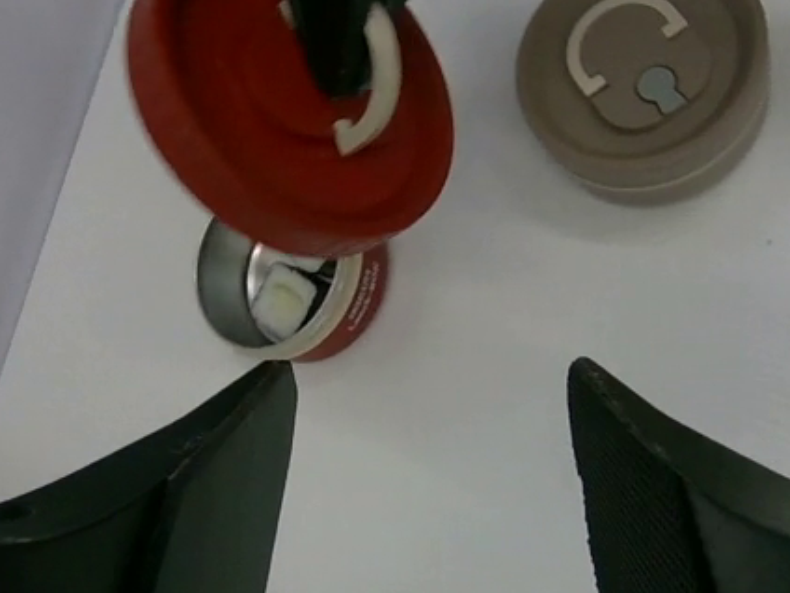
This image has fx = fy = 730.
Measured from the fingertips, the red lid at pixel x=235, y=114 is 111 millimetres away.
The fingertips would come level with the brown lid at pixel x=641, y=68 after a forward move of 210 millimetres.
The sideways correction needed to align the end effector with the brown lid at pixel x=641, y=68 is 98 millimetres to the right.
